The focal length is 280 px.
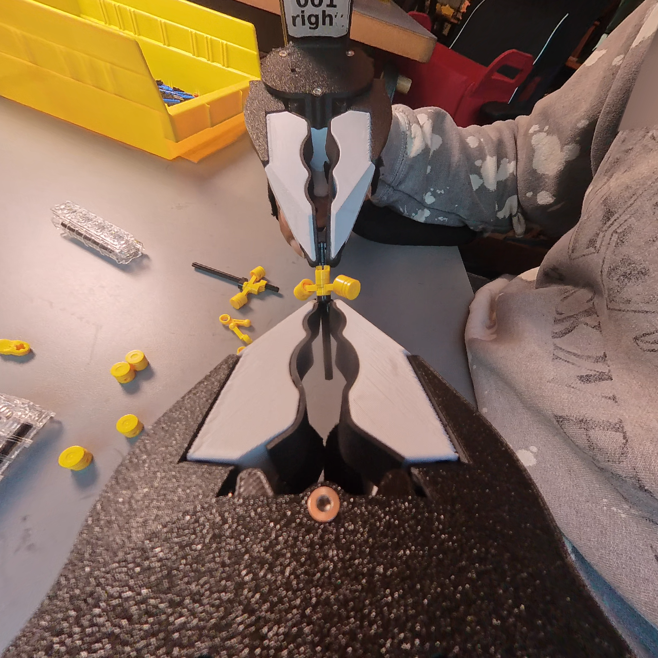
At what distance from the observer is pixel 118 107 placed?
0.285 meters

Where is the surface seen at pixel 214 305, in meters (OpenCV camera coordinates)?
(-0.090, -0.018, 0.216)

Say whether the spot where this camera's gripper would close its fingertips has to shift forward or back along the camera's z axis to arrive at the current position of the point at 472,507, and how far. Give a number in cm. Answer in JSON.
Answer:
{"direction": "back", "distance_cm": 9.8}

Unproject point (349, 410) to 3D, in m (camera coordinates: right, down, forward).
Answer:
(0.006, 0.022, 0.076)

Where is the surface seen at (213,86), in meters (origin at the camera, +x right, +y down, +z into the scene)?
(-0.172, -0.363, 0.413)

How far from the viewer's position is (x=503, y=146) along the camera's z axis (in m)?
0.285

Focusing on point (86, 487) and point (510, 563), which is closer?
point (510, 563)

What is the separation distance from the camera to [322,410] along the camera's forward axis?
185 mm

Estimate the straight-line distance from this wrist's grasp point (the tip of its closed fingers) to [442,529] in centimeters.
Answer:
11.7

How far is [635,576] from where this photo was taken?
118 millimetres

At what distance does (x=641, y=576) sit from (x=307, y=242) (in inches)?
8.28

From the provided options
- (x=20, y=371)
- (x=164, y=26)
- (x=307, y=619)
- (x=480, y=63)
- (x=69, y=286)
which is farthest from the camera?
(x=480, y=63)

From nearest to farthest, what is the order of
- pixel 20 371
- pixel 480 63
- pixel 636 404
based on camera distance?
1. pixel 636 404
2. pixel 20 371
3. pixel 480 63

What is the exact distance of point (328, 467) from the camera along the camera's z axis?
6.47 inches

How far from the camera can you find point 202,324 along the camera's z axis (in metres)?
0.204

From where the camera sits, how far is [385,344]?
0.331 ft

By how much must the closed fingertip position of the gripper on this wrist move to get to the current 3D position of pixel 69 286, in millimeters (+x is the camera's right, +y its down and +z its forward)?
(-187, -16, 46)

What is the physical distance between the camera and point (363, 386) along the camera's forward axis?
8.3 cm

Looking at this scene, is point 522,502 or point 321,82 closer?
point 522,502

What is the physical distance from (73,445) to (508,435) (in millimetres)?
247

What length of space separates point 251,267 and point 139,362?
0.393 feet

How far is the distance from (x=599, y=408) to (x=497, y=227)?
25.3 cm

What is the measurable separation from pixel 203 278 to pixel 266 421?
193mm

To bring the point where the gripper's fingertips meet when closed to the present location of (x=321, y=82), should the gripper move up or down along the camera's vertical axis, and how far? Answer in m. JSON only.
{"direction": "up", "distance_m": 0.140}

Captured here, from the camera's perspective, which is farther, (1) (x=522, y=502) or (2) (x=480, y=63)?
(2) (x=480, y=63)

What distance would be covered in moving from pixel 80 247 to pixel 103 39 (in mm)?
184

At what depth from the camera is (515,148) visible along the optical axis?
0.934ft
